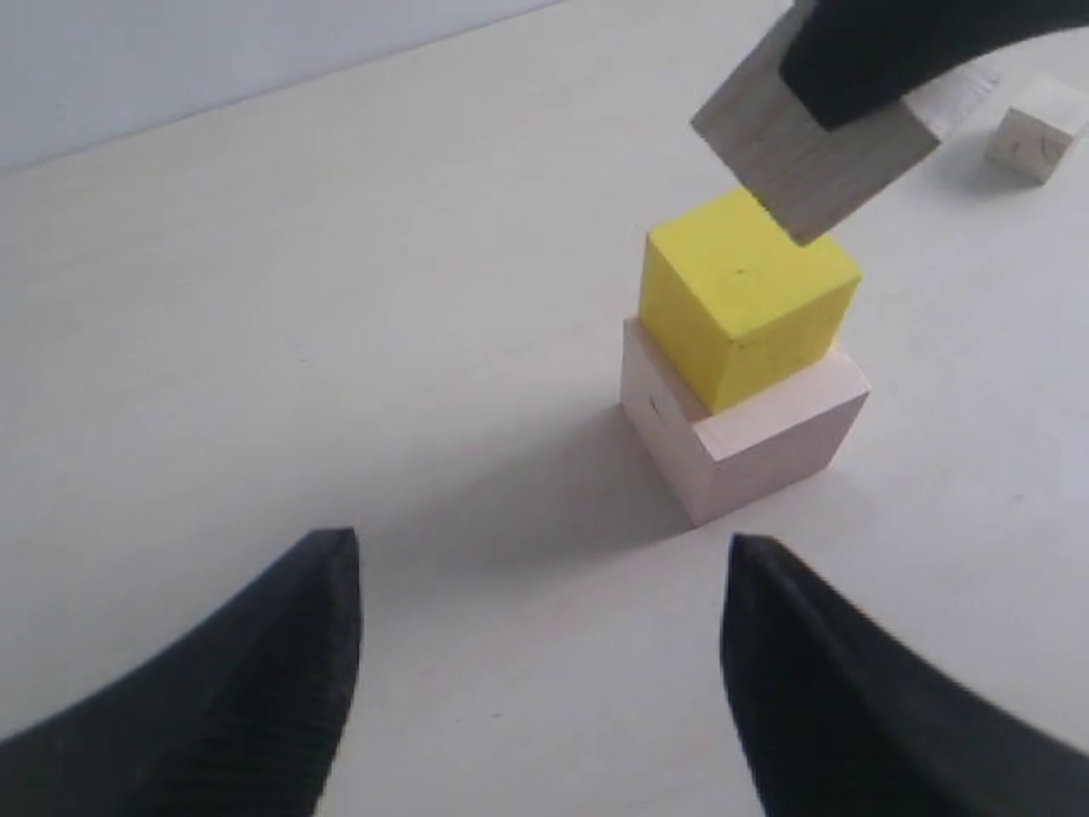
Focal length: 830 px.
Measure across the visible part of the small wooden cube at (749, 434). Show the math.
Physical size ≈ 10.4 cm
Opposite edges: (628, 416), (838, 448)
Size in pixels = sqrt((838 - 628)^2 + (448 - 416)^2) = 212 px
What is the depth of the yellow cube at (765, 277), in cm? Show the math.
Physical size ≈ 8.4 cm
Opposite edges: (654, 338), (832, 242)
Size in pixels = sqrt((832 - 654)^2 + (338 - 242)^2) = 202 px
Distance = focal length * physical size / size in pixels = 830 * 8.4 / 202 = 34.5 cm
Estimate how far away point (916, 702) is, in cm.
7.7
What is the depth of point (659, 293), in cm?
35.0
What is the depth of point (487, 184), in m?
0.55
